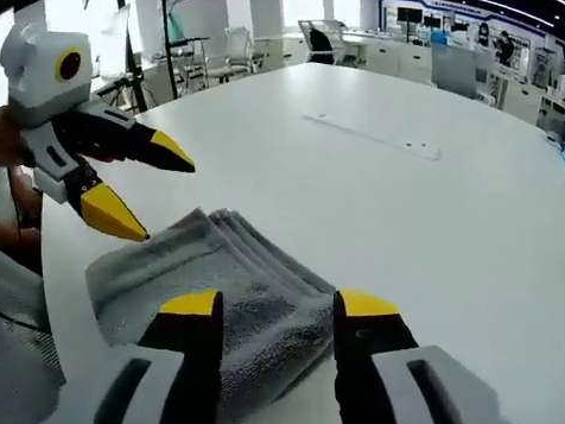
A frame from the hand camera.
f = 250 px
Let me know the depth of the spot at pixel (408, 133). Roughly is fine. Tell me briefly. About 45 cm.
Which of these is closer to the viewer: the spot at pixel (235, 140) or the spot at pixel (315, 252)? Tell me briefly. the spot at pixel (315, 252)
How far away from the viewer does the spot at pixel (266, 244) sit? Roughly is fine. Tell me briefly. Maybe 25 cm.
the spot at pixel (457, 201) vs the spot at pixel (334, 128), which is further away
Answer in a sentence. It would be the spot at pixel (334, 128).
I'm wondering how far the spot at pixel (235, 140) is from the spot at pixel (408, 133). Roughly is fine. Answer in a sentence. They're about 35 cm apart.
